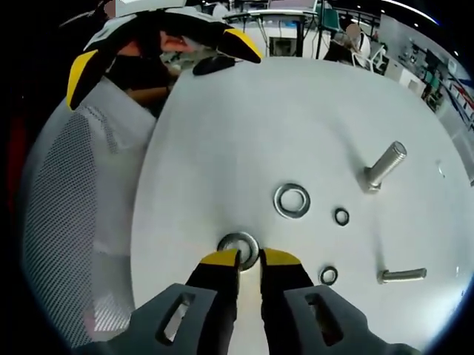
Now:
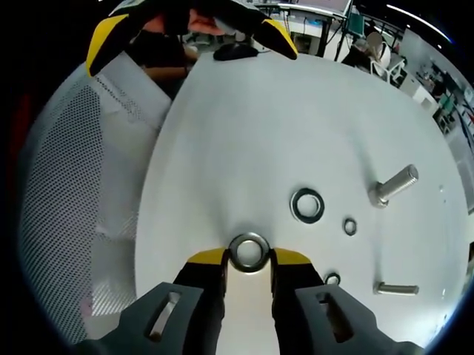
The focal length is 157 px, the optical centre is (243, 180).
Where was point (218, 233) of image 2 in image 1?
[206, 237]
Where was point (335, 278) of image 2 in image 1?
[331, 272]
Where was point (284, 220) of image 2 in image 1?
[270, 218]
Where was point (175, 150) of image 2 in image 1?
[162, 164]
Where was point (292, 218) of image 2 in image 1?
[277, 215]
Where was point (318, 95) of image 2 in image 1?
[296, 93]
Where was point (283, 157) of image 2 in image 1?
[263, 157]
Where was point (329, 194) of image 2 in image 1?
[314, 186]
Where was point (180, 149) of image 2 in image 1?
[166, 162]
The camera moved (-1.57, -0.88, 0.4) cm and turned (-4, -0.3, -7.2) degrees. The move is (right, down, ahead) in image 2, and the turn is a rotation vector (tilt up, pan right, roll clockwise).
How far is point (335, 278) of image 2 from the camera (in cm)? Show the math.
Same point in image 1: (331, 272)
Lens distortion: too large to triangulate
Depth by eye ≈ 10.6 cm
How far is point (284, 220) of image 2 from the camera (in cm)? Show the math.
Same point in image 1: (270, 218)
Lens distortion: small
Corrected for the turn = (270, 218) rotated by (4, 0.3, 7.2) degrees = (266, 210)
Parallax in x = 266 - 284 = -18 px
Pixels from centre = 266 - 243 = 23 px
Depth = (focal length · move right - pixels from centre · move ahead) / parallax = (157 · (-1.57) - 23 · 0.4) / (-18) = (-246.49 - 9.2) / (-18) = -255.69 / (-18) = 14.2 cm
